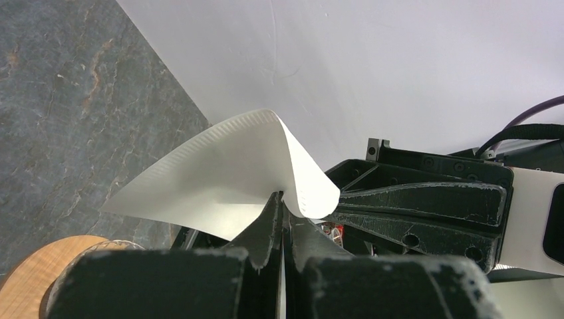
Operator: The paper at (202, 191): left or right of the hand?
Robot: left
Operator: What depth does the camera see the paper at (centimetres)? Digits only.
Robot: 16.6
